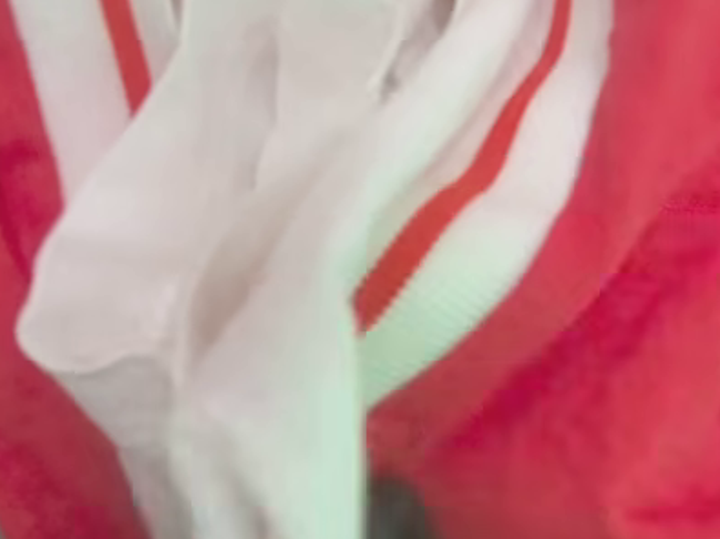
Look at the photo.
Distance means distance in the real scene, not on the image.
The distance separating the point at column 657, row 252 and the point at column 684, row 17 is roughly 2.4 cm.
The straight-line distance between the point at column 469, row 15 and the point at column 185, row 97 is 3.1 cm.
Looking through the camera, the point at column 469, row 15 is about 9.9 cm away.
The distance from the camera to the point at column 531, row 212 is 9.6 cm.
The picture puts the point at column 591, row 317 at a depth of 10.1 cm.
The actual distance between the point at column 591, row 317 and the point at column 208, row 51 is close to 5.0 cm.
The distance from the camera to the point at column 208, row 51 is 9.5 cm.
